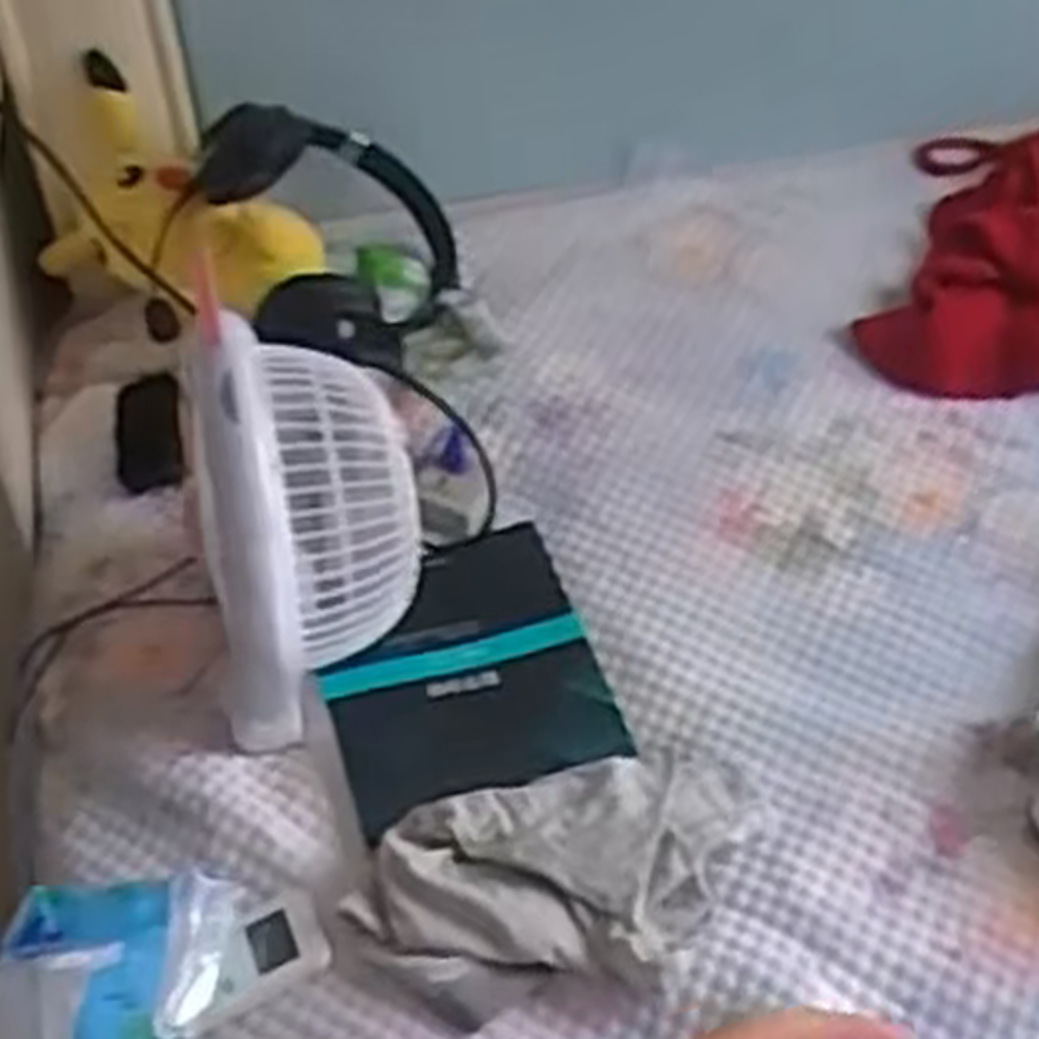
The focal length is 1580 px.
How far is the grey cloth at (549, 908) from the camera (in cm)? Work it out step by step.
Endpoints: (337, 911), (757, 825)
Physical span ≈ 27.0 cm
Apparent span = √((757 - 337)² + (911 - 825)²) = 429 px
Depth = focal length · physical span / apparent span = 1580 · 27.0 / 429 = 99.4 cm
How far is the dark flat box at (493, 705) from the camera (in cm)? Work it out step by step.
Endpoints: (312, 745), (588, 641)
Physical span ≈ 21.4 cm
Apparent span = √((588 - 312)² + (745 - 641)²) = 295 px
Depth = focal length · physical span / apparent span = 1580 · 21.4 / 295 = 114.6 cm
